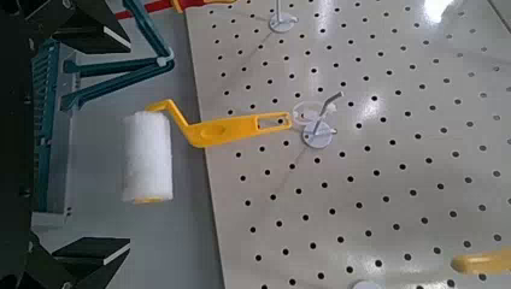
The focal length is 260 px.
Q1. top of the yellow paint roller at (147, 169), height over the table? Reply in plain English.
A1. It reaches 0.123 metres.

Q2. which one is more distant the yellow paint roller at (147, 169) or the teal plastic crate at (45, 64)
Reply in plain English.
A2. The teal plastic crate is further.

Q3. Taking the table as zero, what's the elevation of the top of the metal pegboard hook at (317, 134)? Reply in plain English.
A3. Its top is 0.120 metres up.

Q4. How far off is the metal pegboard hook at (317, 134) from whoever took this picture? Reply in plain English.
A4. 0.302 metres, roughly.

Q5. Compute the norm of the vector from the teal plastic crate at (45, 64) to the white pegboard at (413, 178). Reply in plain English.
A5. I'd say 0.422 metres.

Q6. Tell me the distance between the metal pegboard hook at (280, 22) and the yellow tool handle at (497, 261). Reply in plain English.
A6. Roughly 0.339 metres in a straight line.

